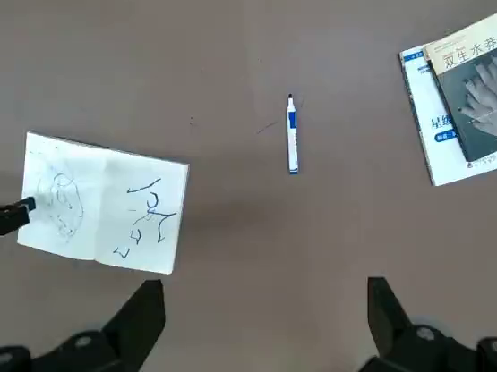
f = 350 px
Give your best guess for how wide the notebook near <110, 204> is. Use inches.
11.5
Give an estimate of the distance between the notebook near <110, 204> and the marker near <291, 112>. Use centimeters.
36.4
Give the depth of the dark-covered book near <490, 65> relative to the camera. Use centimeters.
55.3
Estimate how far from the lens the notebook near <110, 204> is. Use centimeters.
61.9
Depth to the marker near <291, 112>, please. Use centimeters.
58.9
